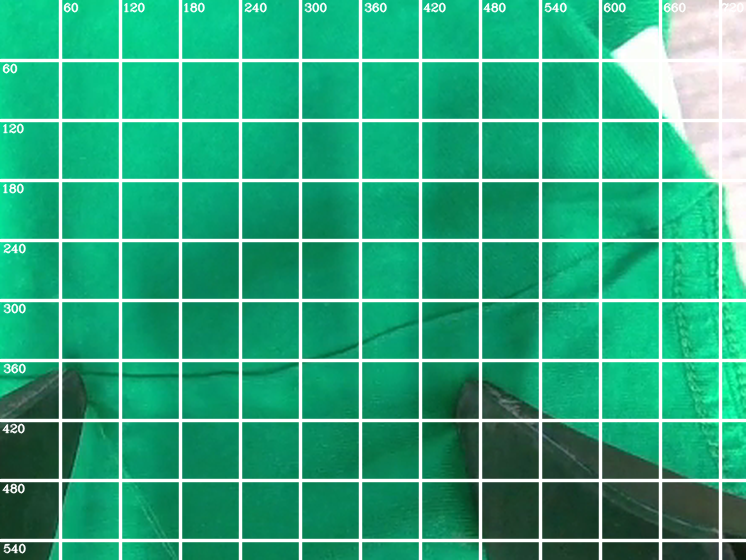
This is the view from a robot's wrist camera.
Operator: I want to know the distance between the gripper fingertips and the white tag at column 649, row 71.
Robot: 10.4 cm
